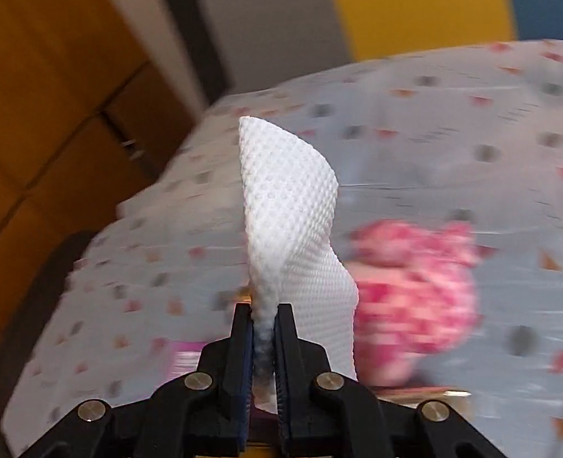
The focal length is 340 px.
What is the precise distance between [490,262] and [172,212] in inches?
20.50

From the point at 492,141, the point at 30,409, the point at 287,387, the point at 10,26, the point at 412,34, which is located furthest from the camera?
the point at 10,26

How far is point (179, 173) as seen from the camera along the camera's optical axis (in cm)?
72.6

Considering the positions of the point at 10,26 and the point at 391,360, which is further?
the point at 10,26

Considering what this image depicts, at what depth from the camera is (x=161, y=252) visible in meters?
0.558

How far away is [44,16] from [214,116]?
76.9 cm

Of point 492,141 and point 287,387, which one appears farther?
point 492,141

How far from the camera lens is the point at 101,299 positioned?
56.8 cm

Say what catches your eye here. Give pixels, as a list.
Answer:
- white waffle-textured cloth (290, 212)

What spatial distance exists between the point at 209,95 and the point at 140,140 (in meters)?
0.343

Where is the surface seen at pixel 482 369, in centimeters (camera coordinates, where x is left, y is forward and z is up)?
(-18.6, 25.8, -12.9)

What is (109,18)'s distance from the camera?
103.6cm

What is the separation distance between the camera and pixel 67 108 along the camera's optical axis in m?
0.940

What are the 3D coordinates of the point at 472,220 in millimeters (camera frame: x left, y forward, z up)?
(-232, 370, 10)

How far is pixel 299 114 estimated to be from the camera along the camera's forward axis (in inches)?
24.35

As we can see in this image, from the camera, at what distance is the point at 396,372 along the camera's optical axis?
0.645 ft

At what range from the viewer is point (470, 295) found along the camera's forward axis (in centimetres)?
24.9

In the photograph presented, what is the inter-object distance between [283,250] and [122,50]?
1365 mm
